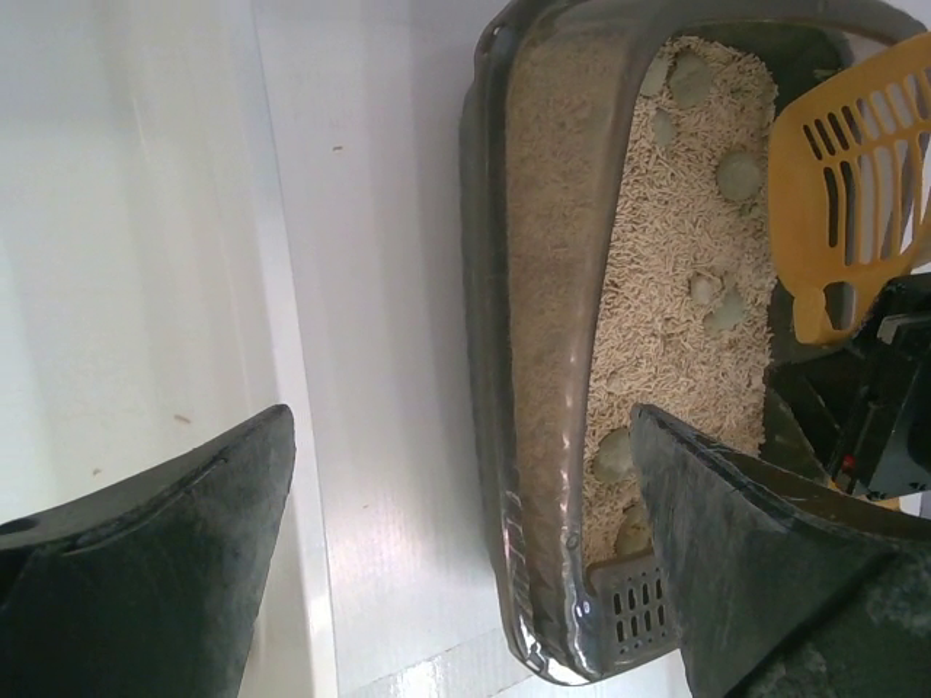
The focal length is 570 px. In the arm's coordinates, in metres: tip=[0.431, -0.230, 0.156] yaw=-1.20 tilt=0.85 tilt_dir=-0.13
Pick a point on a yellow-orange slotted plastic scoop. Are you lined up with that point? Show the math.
Yellow-orange slotted plastic scoop: pixel (858, 189)
Spot straight below the gripper: (328, 350)
Offset right in the picture ≈ 0.233 m
Offset up in the picture ≈ 0.074 m
Picture right, in the arm's axes = (cos(yaw), sin(yaw)) = (cos(-1.20), sin(-1.20)) = (0.362, -0.932)
Picture up, in the arm's axes = (-sin(yaw), cos(yaw)) = (0.932, 0.362)
Move = offset right * picture right + offset up * picture up = 0.233 * (0.362, -0.932) + 0.074 * (0.932, 0.362) = (0.153, -0.190) m
New position = tip + move = (0.431, -0.230) + (0.153, -0.190) = (0.584, -0.420) m
Distance to move = sqrt(0.153^2 + (-0.190)^2) = 0.244 m
Lined up (within 0.02 m)? 0.244 >= 0.02, so no
